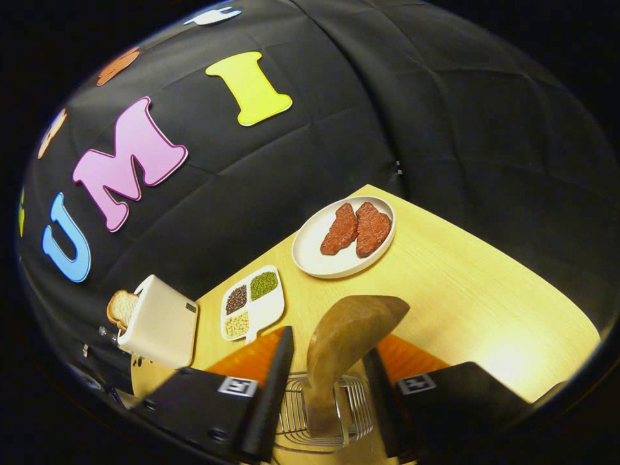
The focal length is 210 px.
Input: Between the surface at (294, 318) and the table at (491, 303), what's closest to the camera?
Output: table at (491, 303)
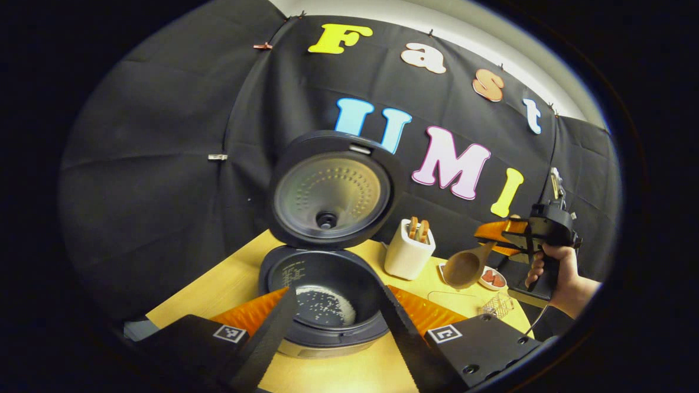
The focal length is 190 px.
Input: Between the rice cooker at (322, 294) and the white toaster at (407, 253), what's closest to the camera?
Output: rice cooker
